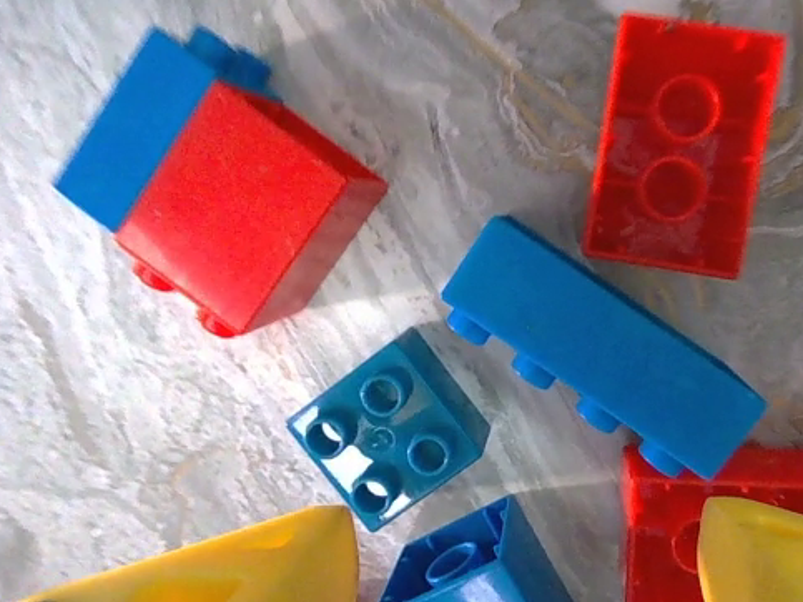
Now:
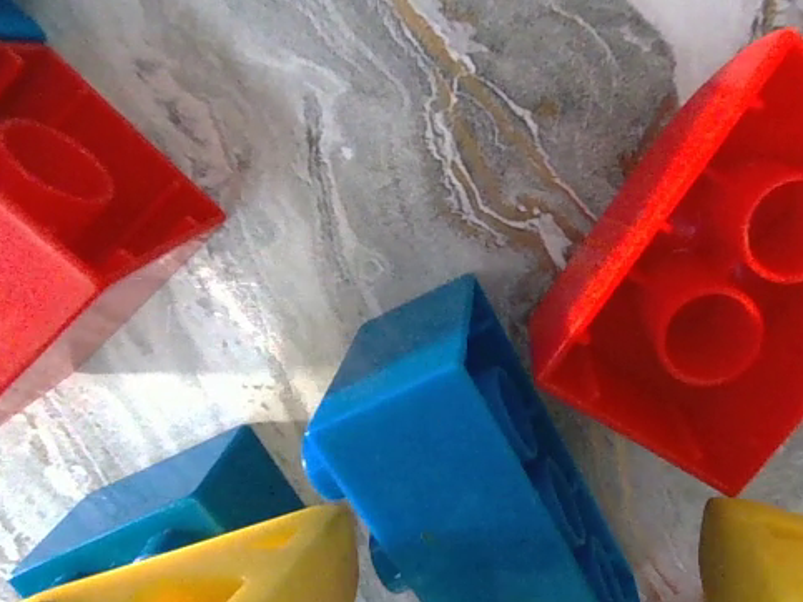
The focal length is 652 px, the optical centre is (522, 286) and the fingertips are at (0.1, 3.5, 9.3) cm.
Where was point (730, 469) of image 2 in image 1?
[718, 262]
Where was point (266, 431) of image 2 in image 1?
[426, 330]
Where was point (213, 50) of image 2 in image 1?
[373, 89]
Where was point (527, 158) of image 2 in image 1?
[563, 112]
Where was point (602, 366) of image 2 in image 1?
[621, 228]
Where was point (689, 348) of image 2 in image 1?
[665, 200]
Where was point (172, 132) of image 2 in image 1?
[353, 140]
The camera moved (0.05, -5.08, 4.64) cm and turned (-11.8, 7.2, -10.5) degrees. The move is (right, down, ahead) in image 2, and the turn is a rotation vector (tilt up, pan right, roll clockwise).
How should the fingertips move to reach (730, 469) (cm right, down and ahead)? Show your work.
In image 1: (718, 262)
Lens distortion: small
Corrected for the turn = (718, 262) rotated by (11.8, -7.2, 10.5) degrees = (648, 157)
Parallax in y = 157 − 469 = -312 px
Pixels from centre = 157 − 286 = -129 px
Depth = (focal length × move down − pixels from centre × move ahead) ÷ parallax = (652 × (-5.08) − (-129) × 4.64) ÷ (-312) = (-3312.16 − (-598.56)) ÷ (-312) = -2713.6 ÷ (-312) = 8.7 cm
Right of the camera = (x − centre x) × depth ÷ focal length = (730 − 522) × 8.7 ÷ 652 = 2.8 cm
Down from the camera = (y − centre y) × depth ÷ focal length = (469 − 286) × 8.7 ÷ 652 = 2.4 cm
Offset = (right, down, depth) − fingertips = (2.8, 2.4, 8.7) − (0.1, 3.5, 9.3) = (2.7, -1.1, -0.6) cm
Between the fingers? maybe
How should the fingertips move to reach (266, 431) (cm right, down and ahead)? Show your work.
In image 1: (426, 330)
Lens distortion: small
Corrected for the turn = (426, 330) rotated by (11.8, -7.2, 10.5) degrees = (345, 168)
Parallax in y = 168 − 431 = -263 px
Pixels from centre = 168 − 286 = -118 px
Depth = (focal length × move down − pixels from centre × move ahead) ÷ parallax = (652 × (-5.08) − (-118) × 4.64) ÷ (-263) = (-3312.16 − (-547.52)) ÷ (-263) = -2764.64 ÷ (-263) = 10.5 cm
Right of the camera = (x − centre x) × depth ÷ focal length = (266 − 522) × 10.5 ÷ 652 = -4.1 cm
Down from the camera = (y − centre y) × depth ÷ focal length = (431 − 286) × 10.5 ÷ 652 = 2.3 cm
Offset = (right, down, depth) − fingertips = (-4.1, 2.3, 10.5) − (0.1, 3.5, 9.3) = (-4.2, -1.2, 1.2) cm
Between the fingers? no
